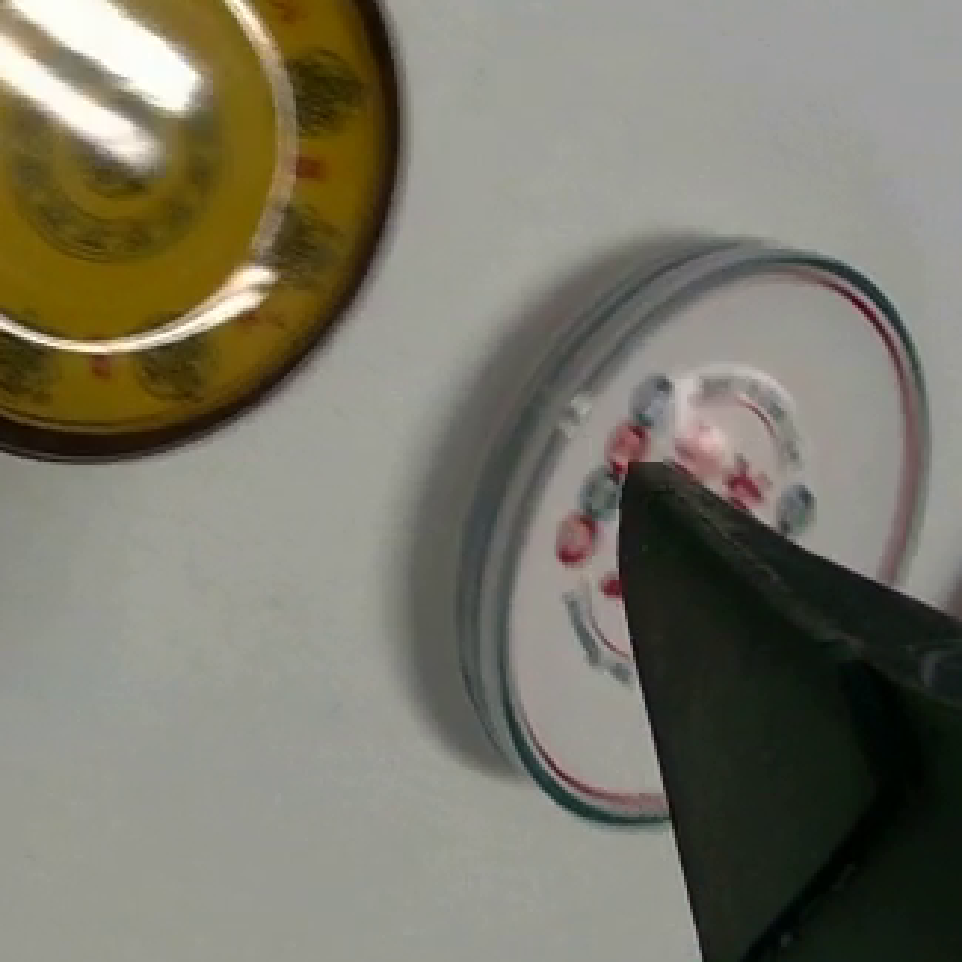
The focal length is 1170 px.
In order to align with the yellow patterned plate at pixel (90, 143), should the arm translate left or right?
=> Left, that's it.
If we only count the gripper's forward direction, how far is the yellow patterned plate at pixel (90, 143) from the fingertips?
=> About 13.0 cm along the axis.
